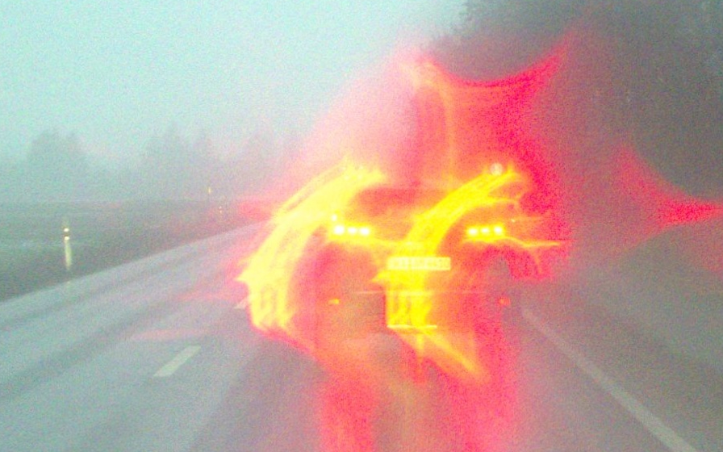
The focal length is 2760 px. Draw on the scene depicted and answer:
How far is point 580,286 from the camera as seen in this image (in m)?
22.1

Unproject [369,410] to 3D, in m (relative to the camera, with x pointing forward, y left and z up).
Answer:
(22.06, -0.06, -1.46)

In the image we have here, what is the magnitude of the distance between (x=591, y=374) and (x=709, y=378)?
1085 millimetres

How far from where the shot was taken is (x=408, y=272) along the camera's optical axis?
22.1 metres

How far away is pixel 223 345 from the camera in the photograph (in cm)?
2218

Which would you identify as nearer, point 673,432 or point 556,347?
point 673,432

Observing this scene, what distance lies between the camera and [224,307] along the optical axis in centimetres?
2224

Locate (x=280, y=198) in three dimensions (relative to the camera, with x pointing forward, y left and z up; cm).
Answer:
(2214, 65, 22)

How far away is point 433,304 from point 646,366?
181 cm

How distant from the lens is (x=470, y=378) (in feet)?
73.0

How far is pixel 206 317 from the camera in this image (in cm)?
2222

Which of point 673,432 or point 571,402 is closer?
point 673,432

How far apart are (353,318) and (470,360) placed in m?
1.00

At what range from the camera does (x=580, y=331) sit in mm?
22037

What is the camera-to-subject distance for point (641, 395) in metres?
19.8

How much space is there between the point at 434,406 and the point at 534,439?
935 millimetres

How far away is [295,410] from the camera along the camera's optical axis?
2208 cm

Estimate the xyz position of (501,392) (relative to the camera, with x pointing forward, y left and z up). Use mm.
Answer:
(22132, -1124, -1327)

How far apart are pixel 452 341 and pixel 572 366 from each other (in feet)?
3.33

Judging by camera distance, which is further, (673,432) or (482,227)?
(482,227)

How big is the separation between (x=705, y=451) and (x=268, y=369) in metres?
6.70
